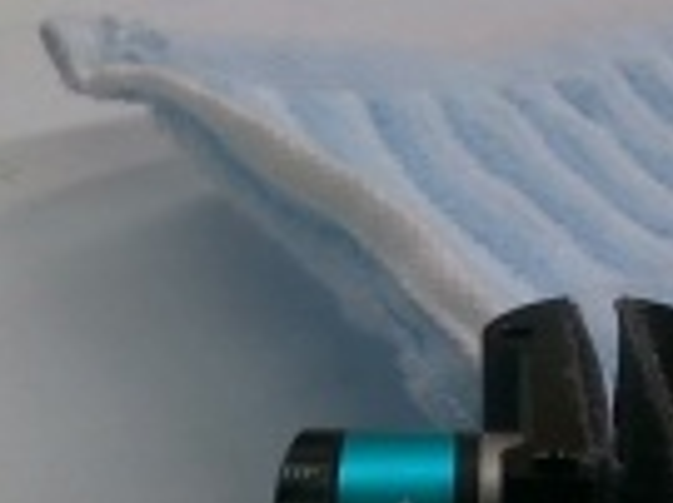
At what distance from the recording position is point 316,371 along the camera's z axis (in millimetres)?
179

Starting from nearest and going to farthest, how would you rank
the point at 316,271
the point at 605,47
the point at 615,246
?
the point at 316,271
the point at 615,246
the point at 605,47

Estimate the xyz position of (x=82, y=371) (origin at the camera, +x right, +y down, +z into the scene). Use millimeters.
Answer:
(-38, 19, 172)

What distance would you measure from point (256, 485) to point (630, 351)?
0.283ft

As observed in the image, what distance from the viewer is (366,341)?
0.608 feet

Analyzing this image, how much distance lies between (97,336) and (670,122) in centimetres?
12.9

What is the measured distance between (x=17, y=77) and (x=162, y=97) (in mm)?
55

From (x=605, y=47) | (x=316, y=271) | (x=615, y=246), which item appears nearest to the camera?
(x=316, y=271)

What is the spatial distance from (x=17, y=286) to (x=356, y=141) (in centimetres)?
6.5

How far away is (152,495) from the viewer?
0.16m

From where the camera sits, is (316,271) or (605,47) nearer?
(316,271)

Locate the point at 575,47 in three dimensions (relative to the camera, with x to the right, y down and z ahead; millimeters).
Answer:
(57, -48, 256)

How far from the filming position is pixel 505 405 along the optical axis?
91 mm

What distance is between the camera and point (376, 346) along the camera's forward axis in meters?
0.18

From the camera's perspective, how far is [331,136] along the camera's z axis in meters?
0.20

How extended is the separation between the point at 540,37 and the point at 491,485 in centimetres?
19.8

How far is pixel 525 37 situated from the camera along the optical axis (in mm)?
258

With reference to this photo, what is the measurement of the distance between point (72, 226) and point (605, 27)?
14.4 cm

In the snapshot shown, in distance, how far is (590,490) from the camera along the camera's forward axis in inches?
2.93

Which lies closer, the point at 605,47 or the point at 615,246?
the point at 615,246

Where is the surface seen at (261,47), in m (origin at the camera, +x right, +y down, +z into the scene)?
(-0.015, -0.042, 0.234)

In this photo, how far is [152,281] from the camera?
18.7cm

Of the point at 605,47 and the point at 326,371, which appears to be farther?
the point at 605,47
